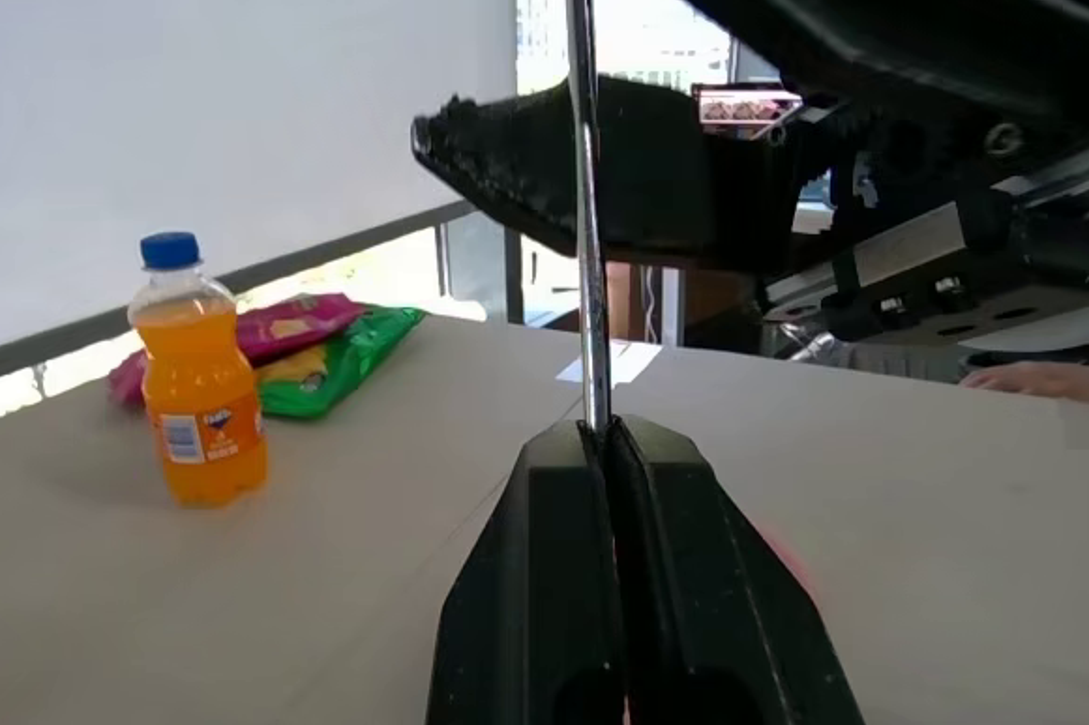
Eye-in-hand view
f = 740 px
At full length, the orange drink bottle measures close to 16.4 centimeters.
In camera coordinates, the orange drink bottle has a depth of 42.0 centimeters.
